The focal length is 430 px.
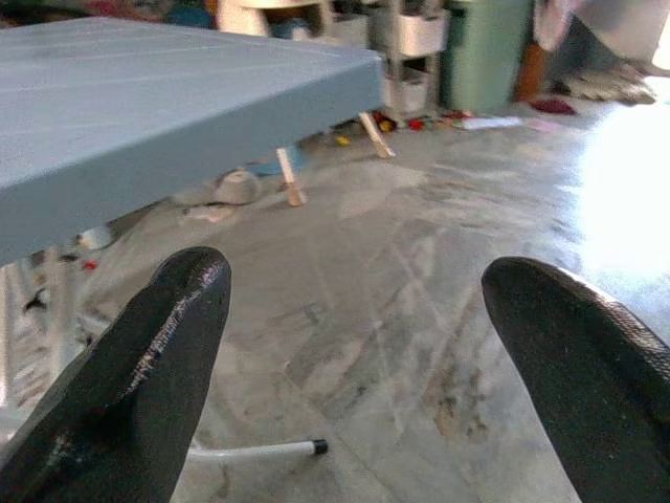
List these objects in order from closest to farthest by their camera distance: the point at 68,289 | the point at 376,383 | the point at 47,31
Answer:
the point at 68,289 → the point at 47,31 → the point at 376,383

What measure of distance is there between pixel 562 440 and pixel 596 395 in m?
0.015

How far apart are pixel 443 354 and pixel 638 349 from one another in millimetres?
980

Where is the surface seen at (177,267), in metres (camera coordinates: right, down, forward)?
(-0.032, 0.003, 0.085)

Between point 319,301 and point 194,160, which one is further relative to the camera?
point 319,301

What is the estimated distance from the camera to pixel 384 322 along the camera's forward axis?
1084mm

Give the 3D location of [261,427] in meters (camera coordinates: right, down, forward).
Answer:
(-0.160, 0.365, 0.883)

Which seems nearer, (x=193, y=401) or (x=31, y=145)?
(x=193, y=401)

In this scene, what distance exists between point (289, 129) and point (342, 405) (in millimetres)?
725

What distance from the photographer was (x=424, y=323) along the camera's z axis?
3.520ft

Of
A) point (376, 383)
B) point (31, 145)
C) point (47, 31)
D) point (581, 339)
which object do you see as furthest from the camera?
point (376, 383)

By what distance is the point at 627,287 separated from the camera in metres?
1.121

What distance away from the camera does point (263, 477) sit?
0.810 metres

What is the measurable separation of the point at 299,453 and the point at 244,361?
0.275 m

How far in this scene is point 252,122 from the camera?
30.2 cm

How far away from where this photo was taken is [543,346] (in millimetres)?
80

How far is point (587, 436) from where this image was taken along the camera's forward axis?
69mm

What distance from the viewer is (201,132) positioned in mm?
278

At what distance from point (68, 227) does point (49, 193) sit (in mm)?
24

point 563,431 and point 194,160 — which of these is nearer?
point 563,431

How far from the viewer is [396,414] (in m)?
0.889

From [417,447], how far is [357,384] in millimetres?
184

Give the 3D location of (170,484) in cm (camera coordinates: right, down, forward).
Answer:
(-2.9, 4.0, 7.2)
